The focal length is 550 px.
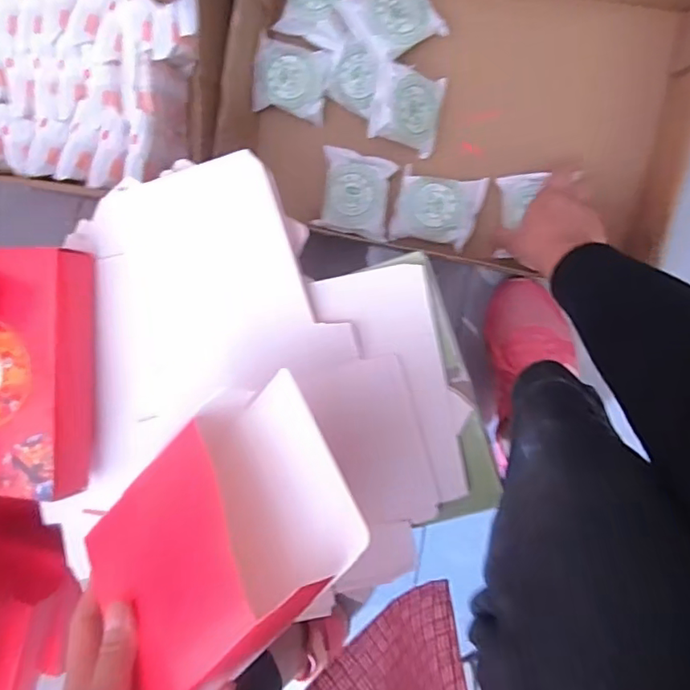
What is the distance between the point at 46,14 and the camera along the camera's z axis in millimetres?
573

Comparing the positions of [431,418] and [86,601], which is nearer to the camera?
[86,601]

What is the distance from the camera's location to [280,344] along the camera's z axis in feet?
1.450

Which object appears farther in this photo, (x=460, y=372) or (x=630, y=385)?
(x=460, y=372)

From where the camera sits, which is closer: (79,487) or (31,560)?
(79,487)

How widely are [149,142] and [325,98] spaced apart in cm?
19.6

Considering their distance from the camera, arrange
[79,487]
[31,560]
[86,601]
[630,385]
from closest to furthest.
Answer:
1. [630,385]
2. [86,601]
3. [79,487]
4. [31,560]

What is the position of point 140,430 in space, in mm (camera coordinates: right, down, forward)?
(-169, 70, 468)

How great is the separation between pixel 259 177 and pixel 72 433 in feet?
0.834

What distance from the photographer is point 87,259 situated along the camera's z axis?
456mm

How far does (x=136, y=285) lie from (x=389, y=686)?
37.3 centimetres

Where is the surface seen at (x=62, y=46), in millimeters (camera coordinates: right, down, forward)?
(-302, -321, 576)

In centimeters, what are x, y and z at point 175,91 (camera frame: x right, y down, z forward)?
(-19.0, -28.6, 60.3)

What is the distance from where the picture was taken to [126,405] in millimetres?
472

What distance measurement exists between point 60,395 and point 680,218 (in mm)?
676

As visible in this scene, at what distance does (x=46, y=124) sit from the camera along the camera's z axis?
0.594m

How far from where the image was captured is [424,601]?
421 millimetres

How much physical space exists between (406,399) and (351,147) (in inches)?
12.72

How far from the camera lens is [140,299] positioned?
1.484 feet

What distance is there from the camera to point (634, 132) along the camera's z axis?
551mm

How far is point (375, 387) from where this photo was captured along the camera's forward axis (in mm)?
435

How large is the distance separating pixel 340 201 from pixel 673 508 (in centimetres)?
44.5

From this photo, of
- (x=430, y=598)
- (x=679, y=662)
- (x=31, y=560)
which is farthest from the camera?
(x=31, y=560)
